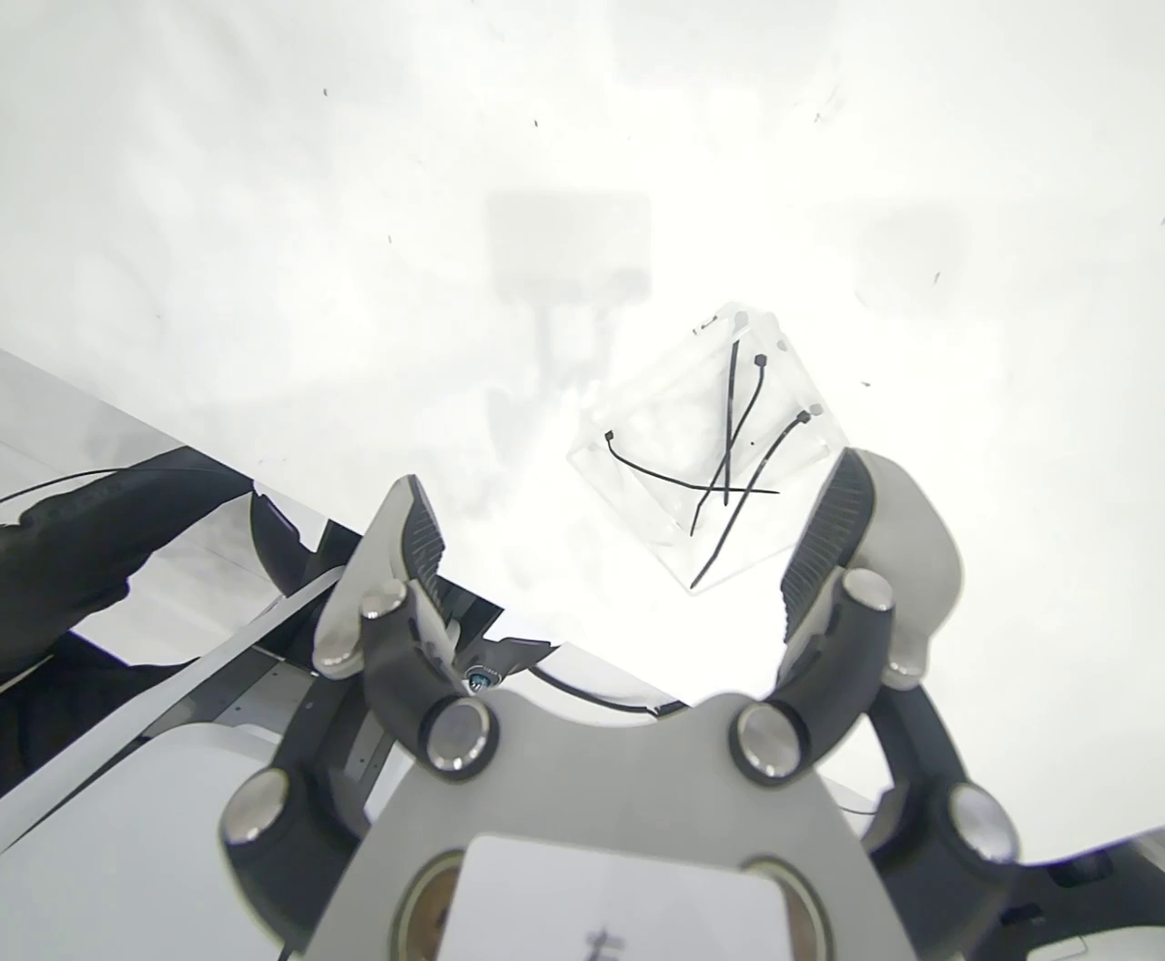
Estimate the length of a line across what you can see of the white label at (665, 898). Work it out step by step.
Actual span ≈ 3.4 cm
Opposite edges: (454, 898), (783, 898)
Apparent span = 783 - 454 = 329 px
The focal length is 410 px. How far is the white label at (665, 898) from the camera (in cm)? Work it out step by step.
Depth = focal length × actual span / apparent span = 410 × 3.4 / 329 = 4.2 cm
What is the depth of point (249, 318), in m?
0.189
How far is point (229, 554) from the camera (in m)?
1.183
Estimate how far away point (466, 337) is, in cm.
18.6
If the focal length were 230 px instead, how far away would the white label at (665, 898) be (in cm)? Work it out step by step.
Depth = focal length × actual span / apparent span = 230 × 3.4 / 329 = 2.4 cm
